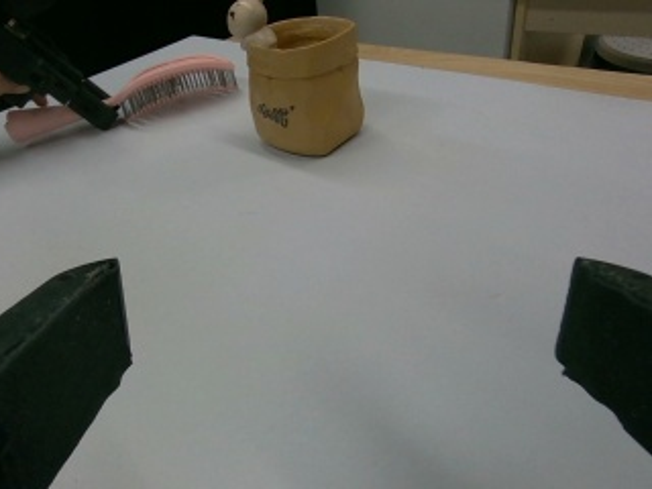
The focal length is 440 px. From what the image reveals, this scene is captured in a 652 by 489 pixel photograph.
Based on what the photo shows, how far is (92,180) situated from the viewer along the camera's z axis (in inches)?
13.40

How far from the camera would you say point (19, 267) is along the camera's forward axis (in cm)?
26.2

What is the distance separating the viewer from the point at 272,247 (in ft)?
0.81

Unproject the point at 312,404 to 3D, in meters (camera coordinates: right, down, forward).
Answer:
(-0.005, 0.062, 0.170)

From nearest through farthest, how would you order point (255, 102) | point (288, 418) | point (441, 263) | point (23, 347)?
1. point (23, 347)
2. point (288, 418)
3. point (441, 263)
4. point (255, 102)

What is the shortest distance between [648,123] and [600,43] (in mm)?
1645

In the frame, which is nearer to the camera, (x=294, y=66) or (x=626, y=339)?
(x=626, y=339)

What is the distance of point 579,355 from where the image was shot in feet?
0.30

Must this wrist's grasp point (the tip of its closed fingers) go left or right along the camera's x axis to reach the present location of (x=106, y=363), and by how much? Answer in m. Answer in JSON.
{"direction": "left", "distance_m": 0.042}

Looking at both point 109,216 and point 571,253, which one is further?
point 109,216

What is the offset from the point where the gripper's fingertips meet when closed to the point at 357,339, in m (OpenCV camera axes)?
(0.011, 0.032, 0.078)

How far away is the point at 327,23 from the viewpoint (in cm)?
31.5

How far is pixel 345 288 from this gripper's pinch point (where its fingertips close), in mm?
104

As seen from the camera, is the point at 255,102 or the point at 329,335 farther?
the point at 255,102

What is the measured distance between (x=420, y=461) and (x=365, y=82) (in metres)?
0.35

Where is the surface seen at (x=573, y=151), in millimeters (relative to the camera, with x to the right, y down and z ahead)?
(152, -57, 281)

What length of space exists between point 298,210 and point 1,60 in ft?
0.93

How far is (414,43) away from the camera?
4.987 feet

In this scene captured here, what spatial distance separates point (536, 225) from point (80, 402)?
22.3cm

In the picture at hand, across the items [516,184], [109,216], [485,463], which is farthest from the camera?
[109,216]

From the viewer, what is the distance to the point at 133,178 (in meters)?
0.33

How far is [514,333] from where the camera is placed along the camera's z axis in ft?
0.60

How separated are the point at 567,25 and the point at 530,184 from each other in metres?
1.27

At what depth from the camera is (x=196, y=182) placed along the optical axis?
1.032 ft

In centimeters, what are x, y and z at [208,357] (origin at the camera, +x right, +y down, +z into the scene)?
(-5.2, 5.0, 19.3)

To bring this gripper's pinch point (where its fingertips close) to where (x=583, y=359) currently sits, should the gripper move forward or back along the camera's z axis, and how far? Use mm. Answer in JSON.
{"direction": "back", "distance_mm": 21}

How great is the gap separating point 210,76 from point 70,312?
16.44 inches
